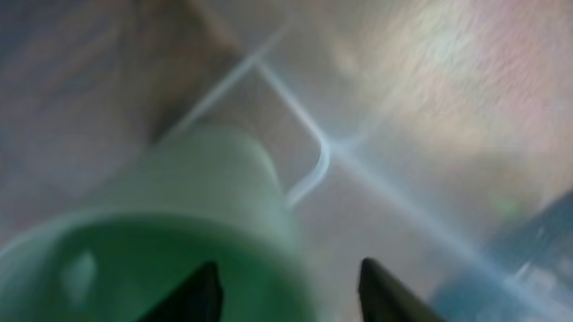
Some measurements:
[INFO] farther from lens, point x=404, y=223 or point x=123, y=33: point x=404, y=223
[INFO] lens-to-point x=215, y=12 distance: 130mm
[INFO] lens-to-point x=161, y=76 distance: 136mm
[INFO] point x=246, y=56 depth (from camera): 141mm
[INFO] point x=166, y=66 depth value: 134mm
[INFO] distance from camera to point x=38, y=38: 118mm
